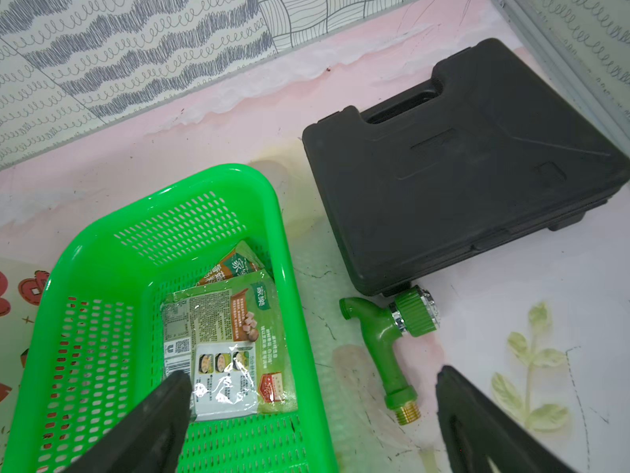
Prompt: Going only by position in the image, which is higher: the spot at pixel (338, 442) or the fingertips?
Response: the fingertips

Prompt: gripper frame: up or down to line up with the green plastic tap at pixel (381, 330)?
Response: down

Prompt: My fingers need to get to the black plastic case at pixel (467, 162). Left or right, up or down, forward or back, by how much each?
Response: 0.138 metres to the right, 0.032 metres up, 0.174 metres forward

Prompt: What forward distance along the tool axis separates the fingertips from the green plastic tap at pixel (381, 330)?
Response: 0.116 metres

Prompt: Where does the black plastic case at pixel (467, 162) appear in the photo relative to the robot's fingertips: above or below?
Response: above

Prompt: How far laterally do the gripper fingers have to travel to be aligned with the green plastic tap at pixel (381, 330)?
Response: 0.064 metres to the right

